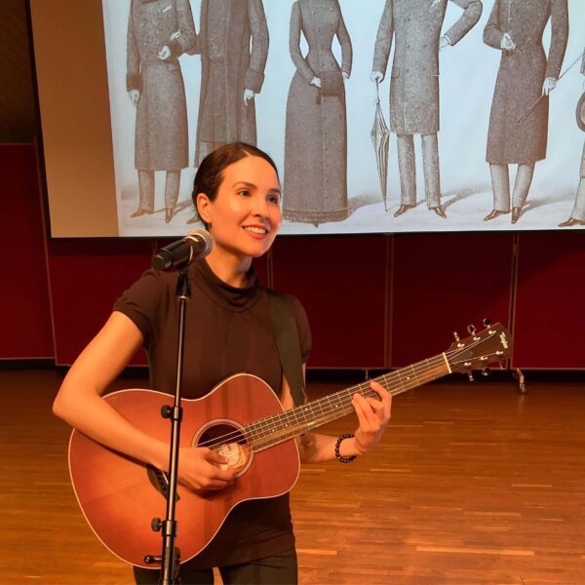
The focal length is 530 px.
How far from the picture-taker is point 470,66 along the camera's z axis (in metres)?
3.68

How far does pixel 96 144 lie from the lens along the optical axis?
407cm

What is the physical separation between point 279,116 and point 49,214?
2.03 m

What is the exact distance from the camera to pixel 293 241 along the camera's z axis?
4312 millimetres

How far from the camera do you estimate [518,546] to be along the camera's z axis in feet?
7.59

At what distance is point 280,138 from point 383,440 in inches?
88.7

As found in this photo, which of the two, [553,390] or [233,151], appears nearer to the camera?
[233,151]

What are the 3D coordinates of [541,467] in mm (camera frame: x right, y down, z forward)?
(1403, 985, 2977)

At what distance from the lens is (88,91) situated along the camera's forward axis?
13.0ft

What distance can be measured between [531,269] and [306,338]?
3426 mm

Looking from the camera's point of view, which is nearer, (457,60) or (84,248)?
(457,60)

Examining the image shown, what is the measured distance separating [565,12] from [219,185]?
350cm

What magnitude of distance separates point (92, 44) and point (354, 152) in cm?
208

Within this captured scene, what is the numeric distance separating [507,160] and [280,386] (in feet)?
10.4

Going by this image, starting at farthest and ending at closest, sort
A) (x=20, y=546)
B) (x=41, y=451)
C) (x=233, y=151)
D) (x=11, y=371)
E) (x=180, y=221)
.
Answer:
(x=11, y=371) → (x=180, y=221) → (x=41, y=451) → (x=20, y=546) → (x=233, y=151)

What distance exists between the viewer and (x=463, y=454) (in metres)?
3.15

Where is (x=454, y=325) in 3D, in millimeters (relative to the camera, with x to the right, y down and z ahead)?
(1331, 268, 4336)

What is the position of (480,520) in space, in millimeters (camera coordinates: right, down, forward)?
(891, 1081, 2510)

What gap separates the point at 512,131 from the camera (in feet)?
12.3

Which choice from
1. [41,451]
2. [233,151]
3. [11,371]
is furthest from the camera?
[11,371]

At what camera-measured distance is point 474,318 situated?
14.1 ft

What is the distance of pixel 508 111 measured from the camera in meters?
3.71

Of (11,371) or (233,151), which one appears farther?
(11,371)
